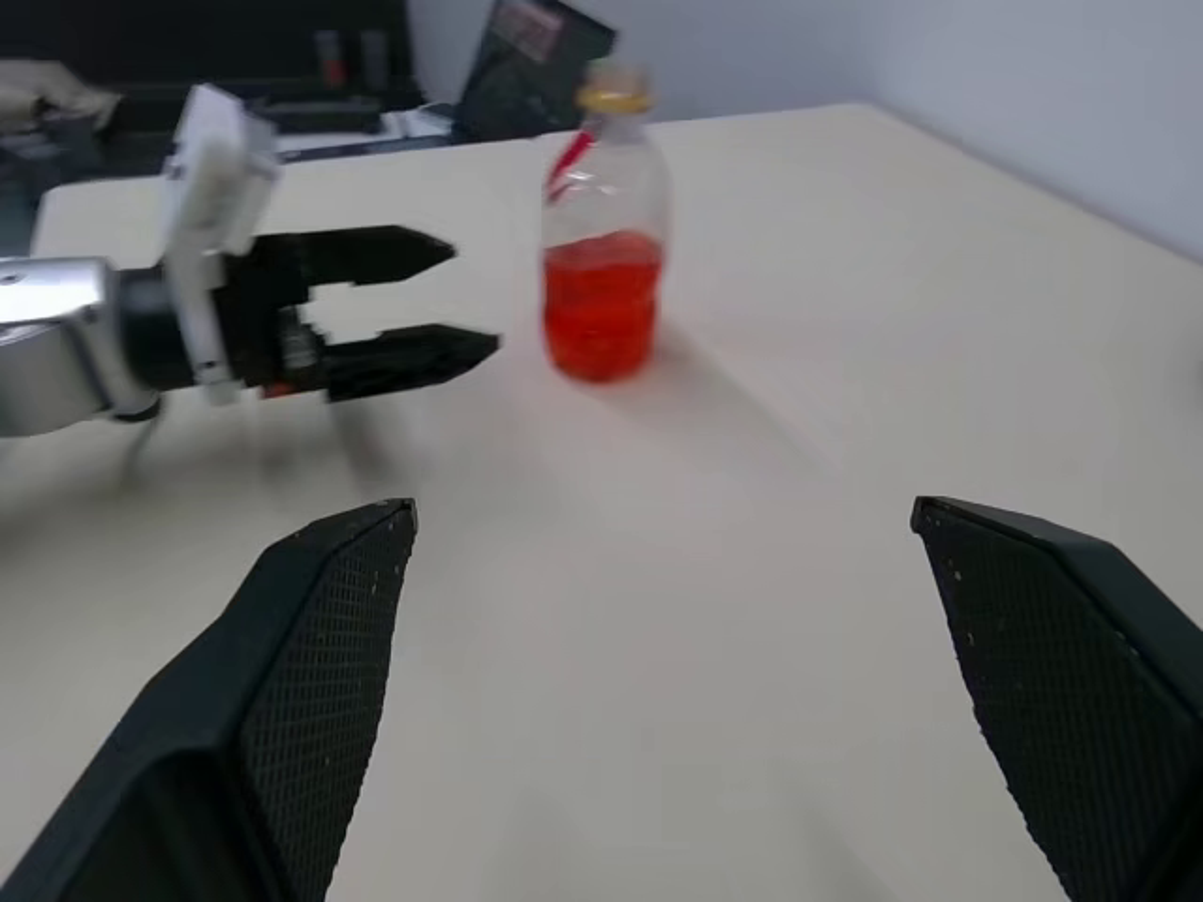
**Question:** How long is the bottle at (606, 226) in actual size?
**Answer:** I make the bottle at (606, 226) about 16.0 centimeters.

